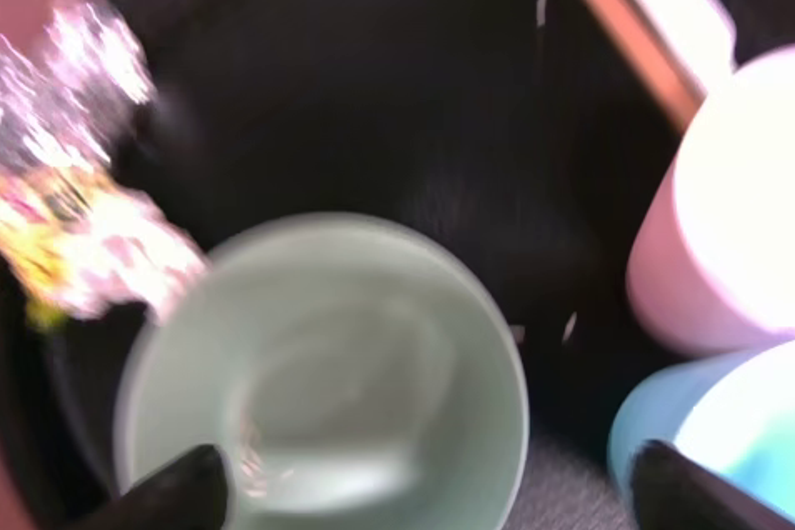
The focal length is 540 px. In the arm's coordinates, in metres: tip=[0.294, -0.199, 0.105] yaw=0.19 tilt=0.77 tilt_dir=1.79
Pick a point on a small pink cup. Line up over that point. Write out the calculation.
Small pink cup: at (794, 197)
Going straight down, the gripper lands at: (435, 464)
Offset right in the picture ≈ 0.088 m
Offset up in the picture ≈ 0.062 m
Picture right, in the arm's axes = (cos(yaw), sin(yaw)) = (cos(0.19), sin(0.19)) = (0.982, 0.189)
Picture up, in the arm's axes = (-sin(yaw), cos(yaw)) = (-0.189, 0.982)
Move = offset right × picture right + offset up × picture up = 0.088 × (0.982, 0.189) + 0.062 × (-0.189, 0.982) = (0.075, 0.078) m
Target = tip + move = (0.294, -0.199) + (0.075, 0.078) = (0.369, -0.121) m
Distance to move = √(0.075² + 0.078²) = 0.108 m
Lined up already (within 0.02 m)? 0.108 ≥ 0.02, so no
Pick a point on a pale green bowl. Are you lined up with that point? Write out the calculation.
Pale green bowl: at (324, 372)
Going straight down, the gripper lands at: (435, 464)
Offset right in the picture ≈ -0.041 m
Offset up in the picture ≈ 0.033 m
Picture right, in the arm's axes = (cos(yaw), sin(yaw)) = (cos(0.19), sin(0.19)) = (0.982, 0.189)
Picture up, in the arm's axes = (-sin(yaw), cos(yaw)) = (-0.189, 0.982)
Move = offset right × picture right + offset up × picture up = -0.041 × (0.982, 0.189) + 0.033 × (-0.189, 0.982) = (-0.046, 0.025) m
Target = tip + move = (0.294, -0.199) + (-0.046, 0.025) = (0.248, -0.174) m
Distance to move = √((-0.046)² + 0.025²) = 0.052 m
Lined up (within 0.02 m)? 0.052 ≥ 0.02, so no
